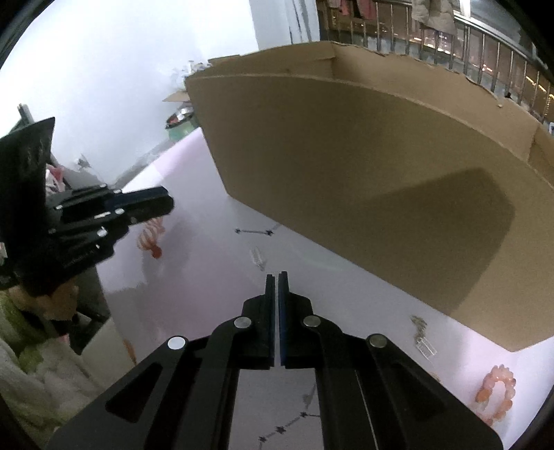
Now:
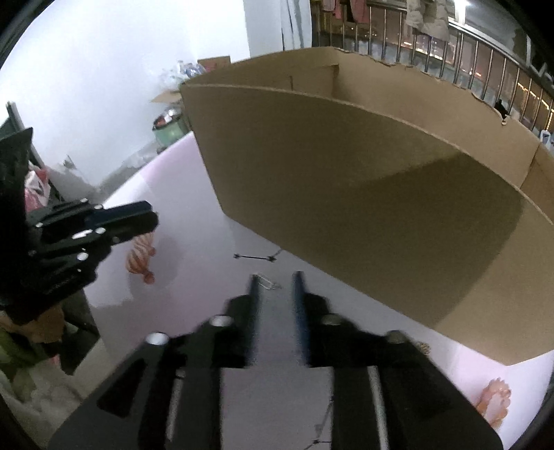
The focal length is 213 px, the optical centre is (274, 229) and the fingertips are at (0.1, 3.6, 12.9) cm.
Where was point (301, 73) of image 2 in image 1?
[300, 65]
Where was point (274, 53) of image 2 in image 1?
[276, 47]
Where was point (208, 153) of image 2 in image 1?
[213, 140]
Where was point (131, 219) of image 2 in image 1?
[148, 202]
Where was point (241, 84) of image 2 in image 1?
[243, 73]
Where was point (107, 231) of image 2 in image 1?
[125, 211]
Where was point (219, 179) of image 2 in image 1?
[224, 162]
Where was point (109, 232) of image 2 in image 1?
[127, 213]
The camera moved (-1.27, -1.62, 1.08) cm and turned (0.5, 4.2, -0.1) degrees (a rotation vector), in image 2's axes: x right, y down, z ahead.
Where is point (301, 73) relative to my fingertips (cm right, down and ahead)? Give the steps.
Match in image 1: (300, 65)
Lens distortion: significant, but it mostly cancels in the depth
Without the rotation = (300, 65) rotated by (-0.5, -4.2, 0.1) degrees = (284, 69)
Disparity in x = 284 − 301 = -17 px
Pixels from centre = 284 − 274 = 10 px
Depth = (focal length × move right − pixels from centre × move ahead) ÷ disparity = (213 × (-1.27) − 10 × 1.08) ÷ (-17) = (-270.51 − 10.8) ÷ (-17) = -281.31 ÷ (-17) = 16.5 cm
Right of the camera ≈ 2.7 cm
Down from the camera ≈ -15.2 cm
Offset = (right, down, depth) − fingertips = (2.7, -15.2, 16.5) − (0.1, 3.6, 12.9) = (2.6, -18.8, 3.6) cm
Between the fingers? no
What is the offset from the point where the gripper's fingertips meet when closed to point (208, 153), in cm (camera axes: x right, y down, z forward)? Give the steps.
Match in image 1: (213, 140)
Lens distortion: too large to triangulate
Depth by eye ≈ 12.0 cm
Right of the camera ≈ -4.0 cm
Down from the camera ≈ -4.6 cm
Offset = (right, down, depth) − fingertips = (-4.0, -4.6, 12.0) − (0.1, 3.6, 12.9) = (-4.1, -8.2, -0.9) cm
Between the fingers? no
